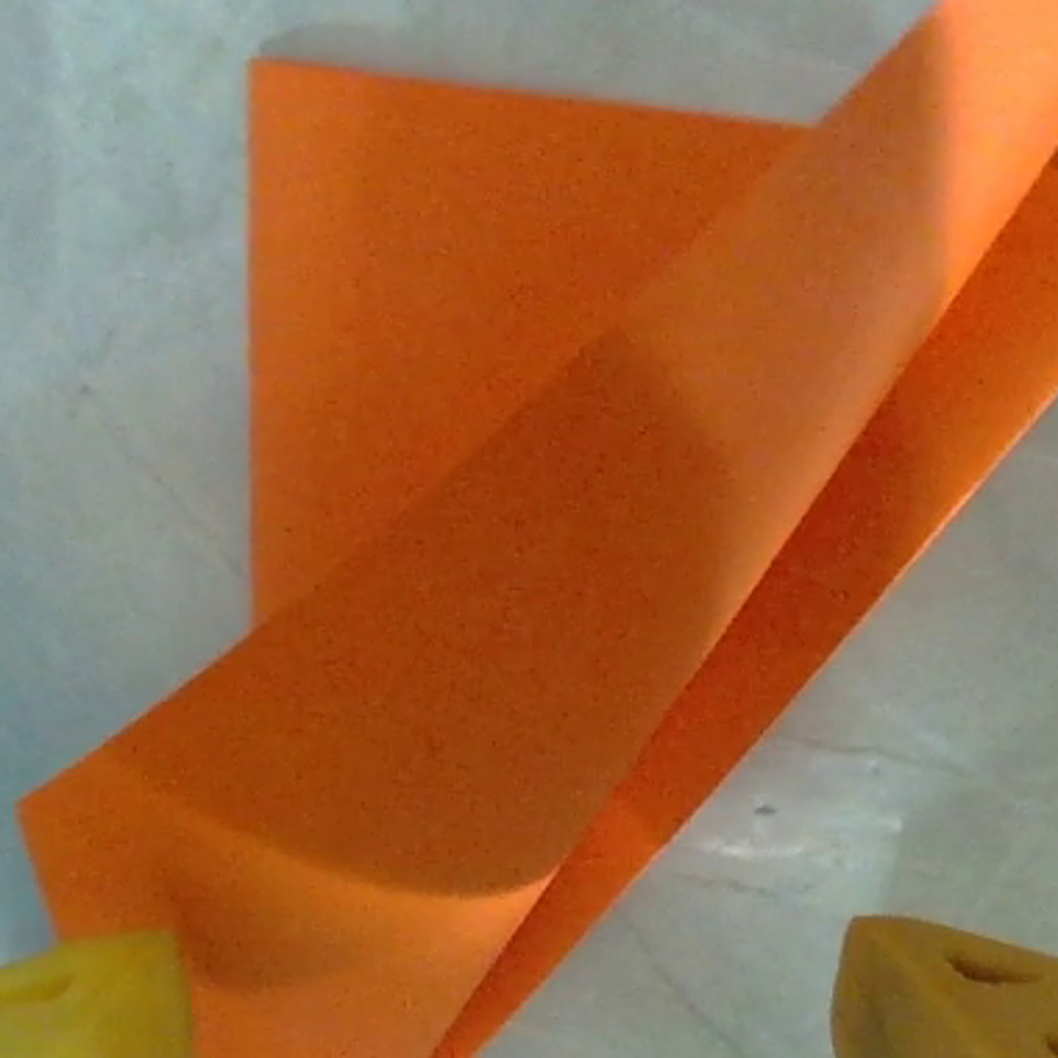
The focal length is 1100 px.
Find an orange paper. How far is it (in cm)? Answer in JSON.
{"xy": [625, 388], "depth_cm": 7.6}
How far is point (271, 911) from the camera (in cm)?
9.2
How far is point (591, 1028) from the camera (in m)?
0.12
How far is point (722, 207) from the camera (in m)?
0.08
